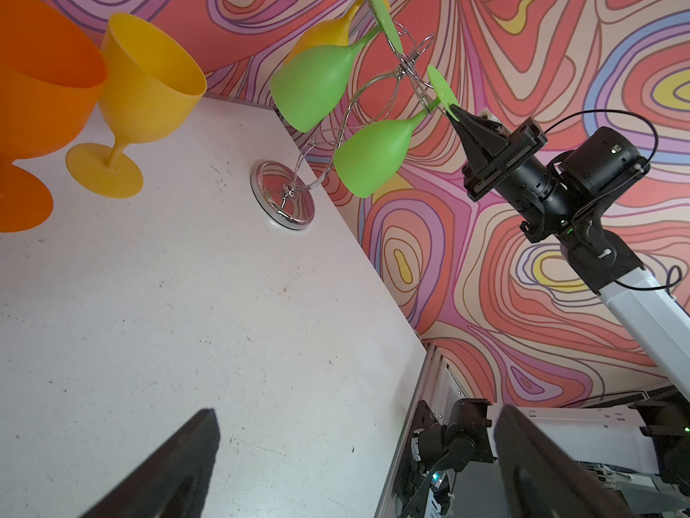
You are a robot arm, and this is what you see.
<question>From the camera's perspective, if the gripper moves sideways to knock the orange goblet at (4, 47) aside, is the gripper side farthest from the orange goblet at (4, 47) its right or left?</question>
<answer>right</answer>
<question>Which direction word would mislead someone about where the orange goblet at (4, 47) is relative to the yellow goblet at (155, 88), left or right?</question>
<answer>right</answer>
